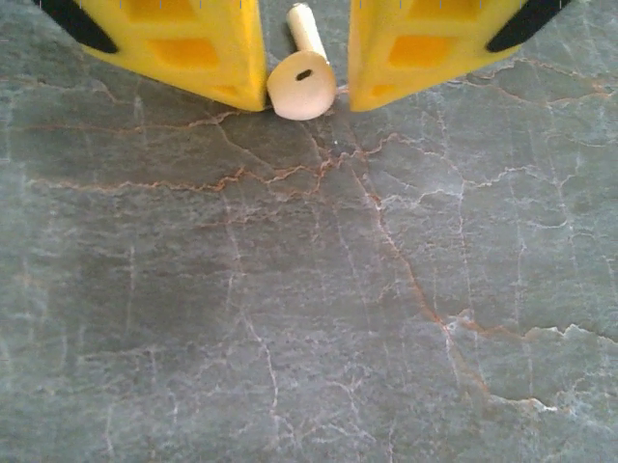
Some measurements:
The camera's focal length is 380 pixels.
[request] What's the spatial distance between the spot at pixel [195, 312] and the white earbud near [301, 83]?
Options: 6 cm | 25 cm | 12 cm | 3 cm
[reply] 6 cm
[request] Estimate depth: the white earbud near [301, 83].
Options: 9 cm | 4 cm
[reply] 9 cm
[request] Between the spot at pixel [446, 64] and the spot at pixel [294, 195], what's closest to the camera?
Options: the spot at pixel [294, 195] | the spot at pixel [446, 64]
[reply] the spot at pixel [446, 64]
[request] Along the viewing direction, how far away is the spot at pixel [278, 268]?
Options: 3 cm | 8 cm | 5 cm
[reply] 8 cm
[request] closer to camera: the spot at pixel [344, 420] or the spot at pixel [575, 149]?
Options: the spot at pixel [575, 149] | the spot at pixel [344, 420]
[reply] the spot at pixel [344, 420]
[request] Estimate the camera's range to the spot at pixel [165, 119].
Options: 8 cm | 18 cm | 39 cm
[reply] 8 cm
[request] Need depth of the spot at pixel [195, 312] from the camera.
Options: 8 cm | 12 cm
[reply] 8 cm
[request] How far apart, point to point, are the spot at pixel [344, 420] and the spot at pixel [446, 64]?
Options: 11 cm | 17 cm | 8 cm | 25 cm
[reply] 8 cm
